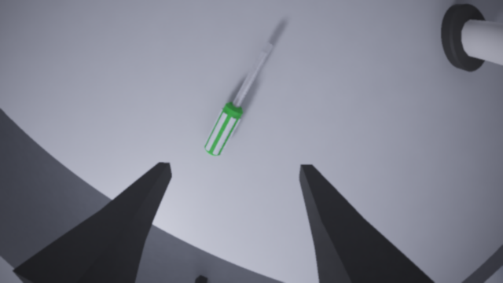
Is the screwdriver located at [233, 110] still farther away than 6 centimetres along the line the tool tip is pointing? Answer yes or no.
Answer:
yes
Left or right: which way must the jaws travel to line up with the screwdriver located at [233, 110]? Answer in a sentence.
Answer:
I'm going with left.
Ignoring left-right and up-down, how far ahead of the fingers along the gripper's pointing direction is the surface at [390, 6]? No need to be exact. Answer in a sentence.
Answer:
That'd be 14 centimetres.
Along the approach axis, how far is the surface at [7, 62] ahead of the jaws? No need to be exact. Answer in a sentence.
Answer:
The surface at [7, 62] is 15 centimetres ahead.
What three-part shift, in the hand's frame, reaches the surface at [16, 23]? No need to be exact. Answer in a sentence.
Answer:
The surface at [16, 23] is 35 centimetres to the left, 14 centimetres up and 15 centimetres forward.
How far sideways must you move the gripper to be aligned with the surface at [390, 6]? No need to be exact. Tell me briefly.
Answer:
16 centimetres to the right, roughly.
